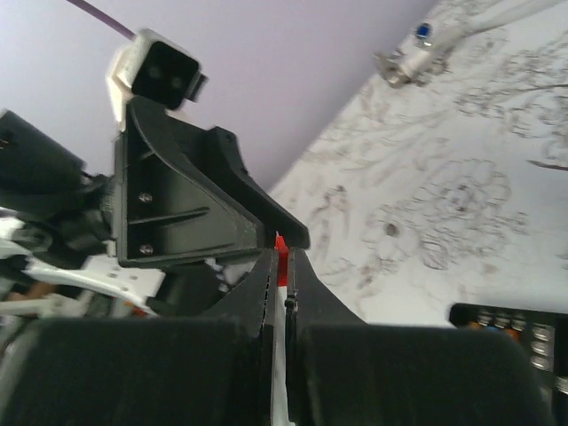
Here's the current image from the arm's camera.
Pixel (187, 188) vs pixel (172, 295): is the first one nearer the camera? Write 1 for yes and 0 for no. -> 1
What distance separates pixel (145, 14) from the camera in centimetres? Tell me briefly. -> 56.4 centimetres, roughly.
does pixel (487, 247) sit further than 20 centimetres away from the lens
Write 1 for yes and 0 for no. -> 1
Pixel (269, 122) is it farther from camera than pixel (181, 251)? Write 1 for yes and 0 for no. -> 1
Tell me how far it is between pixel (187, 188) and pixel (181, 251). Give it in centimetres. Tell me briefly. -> Straight line: 3.4 centimetres.
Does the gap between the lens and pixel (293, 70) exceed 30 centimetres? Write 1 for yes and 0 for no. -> 1
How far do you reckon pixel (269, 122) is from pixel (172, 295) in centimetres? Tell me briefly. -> Roughly 40.2 centimetres.
